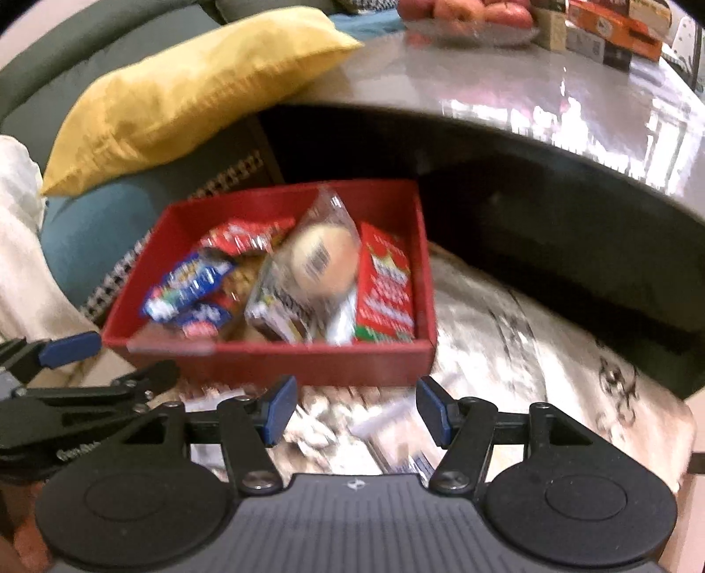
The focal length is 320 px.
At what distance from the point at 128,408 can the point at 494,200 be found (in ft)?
0.946

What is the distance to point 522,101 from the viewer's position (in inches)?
8.26

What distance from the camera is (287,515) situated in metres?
0.047

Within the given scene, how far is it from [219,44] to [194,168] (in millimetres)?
166

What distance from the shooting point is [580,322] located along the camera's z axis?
0.265 m

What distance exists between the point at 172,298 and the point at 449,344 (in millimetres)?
241

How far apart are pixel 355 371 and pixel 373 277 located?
0.084 meters

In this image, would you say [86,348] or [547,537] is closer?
[547,537]

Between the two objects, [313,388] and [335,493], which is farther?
[313,388]

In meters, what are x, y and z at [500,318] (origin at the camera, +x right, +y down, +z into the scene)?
(0.138, 0.011, 0.285)

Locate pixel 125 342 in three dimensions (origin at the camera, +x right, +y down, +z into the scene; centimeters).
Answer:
(-19.2, 3.1, 22.8)

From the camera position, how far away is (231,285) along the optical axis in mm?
283

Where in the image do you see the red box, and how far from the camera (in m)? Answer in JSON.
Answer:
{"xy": [273, 363], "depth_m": 0.226}

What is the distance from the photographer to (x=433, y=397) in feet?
0.354

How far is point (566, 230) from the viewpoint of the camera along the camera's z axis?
0.213 meters

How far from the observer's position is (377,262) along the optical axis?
0.286 m

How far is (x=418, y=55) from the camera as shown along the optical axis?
33.3 centimetres

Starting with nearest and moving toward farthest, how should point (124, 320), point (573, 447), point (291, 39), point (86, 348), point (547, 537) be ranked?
1. point (547, 537)
2. point (573, 447)
3. point (86, 348)
4. point (291, 39)
5. point (124, 320)
